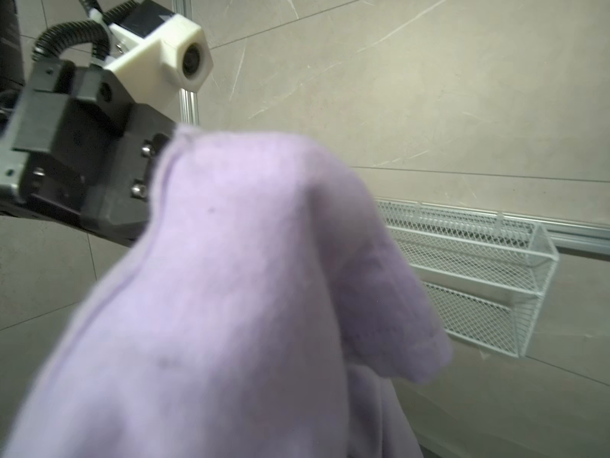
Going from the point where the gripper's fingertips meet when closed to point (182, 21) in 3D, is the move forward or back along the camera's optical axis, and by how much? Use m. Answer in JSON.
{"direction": "forward", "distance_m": 0.072}

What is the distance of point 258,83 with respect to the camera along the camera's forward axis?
565 millimetres

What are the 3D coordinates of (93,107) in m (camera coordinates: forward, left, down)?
(0.116, 0.101, -0.054)

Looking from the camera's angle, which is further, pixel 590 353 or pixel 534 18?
pixel 590 353

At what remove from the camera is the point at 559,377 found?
1.300 ft

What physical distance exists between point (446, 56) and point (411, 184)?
0.574 ft

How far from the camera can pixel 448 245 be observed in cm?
42.3

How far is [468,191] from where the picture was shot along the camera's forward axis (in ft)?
1.313

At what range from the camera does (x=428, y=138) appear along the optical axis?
16.19 inches

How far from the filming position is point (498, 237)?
0.373 meters

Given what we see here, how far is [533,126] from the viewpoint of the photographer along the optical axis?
1.143ft

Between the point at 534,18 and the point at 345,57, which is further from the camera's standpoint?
the point at 345,57

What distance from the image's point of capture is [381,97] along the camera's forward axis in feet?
1.428

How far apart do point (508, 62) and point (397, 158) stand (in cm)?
17.1

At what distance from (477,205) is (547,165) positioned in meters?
0.087

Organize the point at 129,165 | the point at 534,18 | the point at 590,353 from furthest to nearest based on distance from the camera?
the point at 590,353 > the point at 534,18 > the point at 129,165

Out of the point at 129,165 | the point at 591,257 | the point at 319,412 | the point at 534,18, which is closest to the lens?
the point at 319,412

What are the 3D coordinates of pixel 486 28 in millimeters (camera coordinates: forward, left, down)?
(351, -239, -248)

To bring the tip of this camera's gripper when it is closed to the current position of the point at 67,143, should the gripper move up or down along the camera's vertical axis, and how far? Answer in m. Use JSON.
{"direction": "up", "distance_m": 0.086}

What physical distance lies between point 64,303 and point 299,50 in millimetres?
713

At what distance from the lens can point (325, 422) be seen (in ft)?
0.205

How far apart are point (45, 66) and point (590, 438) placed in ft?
2.279

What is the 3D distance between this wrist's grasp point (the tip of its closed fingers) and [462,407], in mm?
542

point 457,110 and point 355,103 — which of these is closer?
point 457,110

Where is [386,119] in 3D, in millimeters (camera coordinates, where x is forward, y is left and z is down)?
(439, -135, -172)

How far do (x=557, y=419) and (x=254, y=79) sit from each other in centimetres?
78.1

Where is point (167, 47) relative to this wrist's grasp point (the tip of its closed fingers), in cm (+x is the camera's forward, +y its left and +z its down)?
(6.6, 8.3, -16.0)
